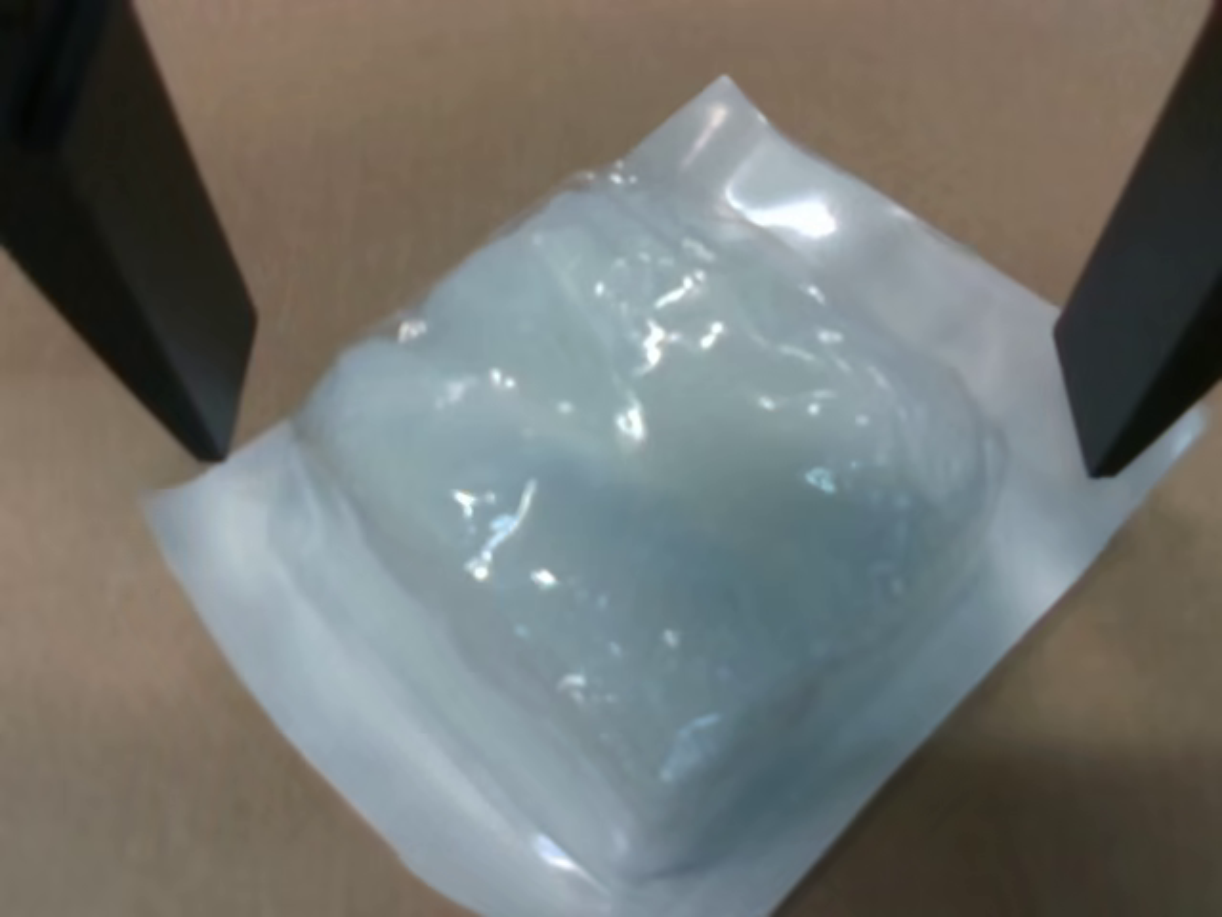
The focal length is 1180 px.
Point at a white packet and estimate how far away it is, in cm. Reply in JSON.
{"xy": [631, 553], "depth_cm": 9.6}
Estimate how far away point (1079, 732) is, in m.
0.119
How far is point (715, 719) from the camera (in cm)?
9.3
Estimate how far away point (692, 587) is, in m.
0.095
